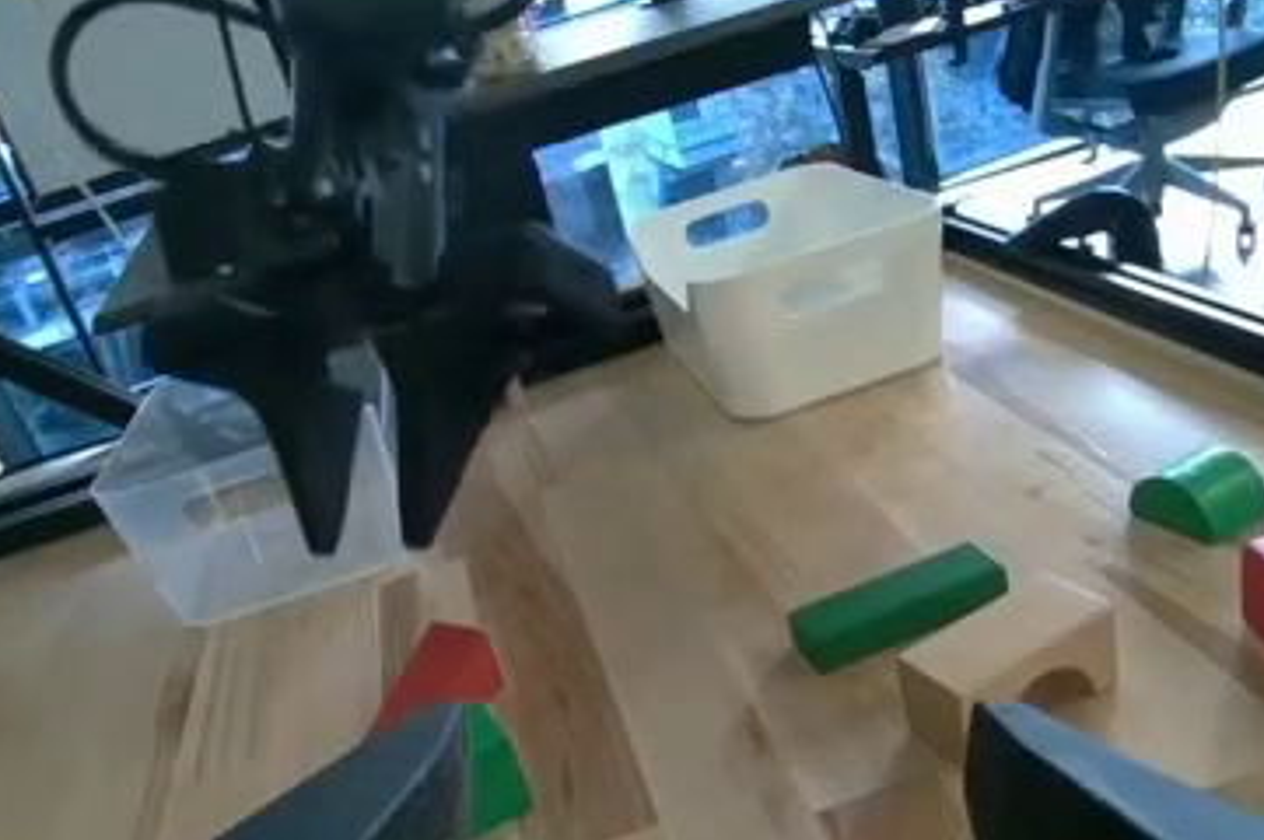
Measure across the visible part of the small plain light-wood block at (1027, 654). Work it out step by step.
True size ≈ 6.8 cm
Opposite edges: (907, 713), (1112, 613)
Size in pixels = √((1112 − 907)² + (713 − 613)²) = 228 px
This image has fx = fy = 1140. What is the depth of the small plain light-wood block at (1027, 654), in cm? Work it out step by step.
Depth = focal length × true size / size in pixels = 1140 × 6.8 / 228 = 34.0 cm
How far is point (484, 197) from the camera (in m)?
1.120
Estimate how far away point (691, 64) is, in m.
1.138
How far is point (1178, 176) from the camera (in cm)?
319.0
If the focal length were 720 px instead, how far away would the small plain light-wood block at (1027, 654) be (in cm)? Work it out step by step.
Depth = focal length × true size / size in pixels = 720 × 6.8 / 228 = 21.5 cm
